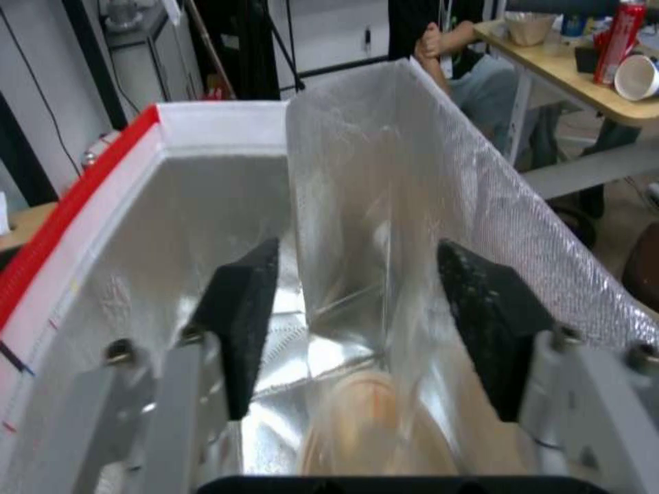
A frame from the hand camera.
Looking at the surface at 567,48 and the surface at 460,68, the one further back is the surface at 460,68.
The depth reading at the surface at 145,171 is 9.7 inches.
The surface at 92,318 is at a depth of 7.5 inches.
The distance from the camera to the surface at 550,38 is 46.9 inches.
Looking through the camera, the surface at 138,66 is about 58.2 inches away.
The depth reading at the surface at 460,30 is 59.2 inches.
